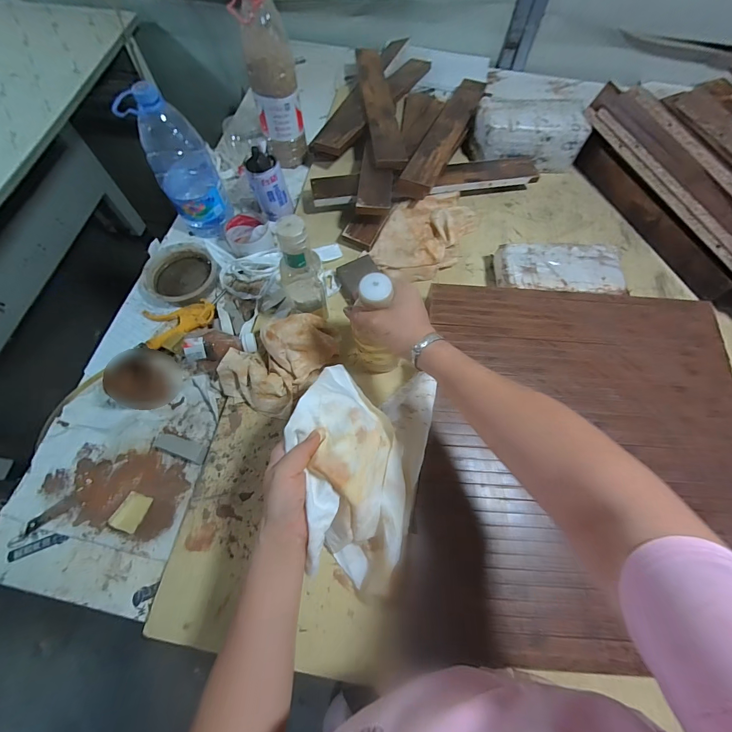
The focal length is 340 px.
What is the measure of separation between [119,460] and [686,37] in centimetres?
164.6

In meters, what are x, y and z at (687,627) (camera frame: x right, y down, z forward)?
(0.155, 0.126, 0.165)

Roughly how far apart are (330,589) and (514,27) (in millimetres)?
1334

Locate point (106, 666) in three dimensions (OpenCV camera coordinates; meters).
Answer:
(-0.963, 1.115, 1.270)

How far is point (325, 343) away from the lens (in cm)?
54.2

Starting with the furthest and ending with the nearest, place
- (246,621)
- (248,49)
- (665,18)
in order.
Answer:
(665,18)
(248,49)
(246,621)

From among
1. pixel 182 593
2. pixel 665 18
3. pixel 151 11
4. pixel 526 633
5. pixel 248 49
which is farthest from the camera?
pixel 151 11

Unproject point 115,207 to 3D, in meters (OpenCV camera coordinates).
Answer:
(-1.122, -0.710, 1.533)

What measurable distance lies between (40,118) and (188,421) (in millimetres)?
895

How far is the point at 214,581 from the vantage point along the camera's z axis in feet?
1.503

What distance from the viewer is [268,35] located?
582 mm

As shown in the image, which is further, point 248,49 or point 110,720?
point 110,720

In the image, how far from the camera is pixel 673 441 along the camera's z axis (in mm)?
476

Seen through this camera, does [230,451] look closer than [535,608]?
No

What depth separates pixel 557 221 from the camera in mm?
726

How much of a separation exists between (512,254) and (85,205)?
166.3 cm

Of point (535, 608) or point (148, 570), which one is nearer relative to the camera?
point (535, 608)

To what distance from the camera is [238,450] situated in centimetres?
52.8

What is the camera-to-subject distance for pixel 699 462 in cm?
46.5

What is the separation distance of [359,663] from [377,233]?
2.201ft

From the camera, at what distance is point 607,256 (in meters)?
0.610

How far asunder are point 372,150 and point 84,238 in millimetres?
1783

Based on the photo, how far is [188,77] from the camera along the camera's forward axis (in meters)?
1.171
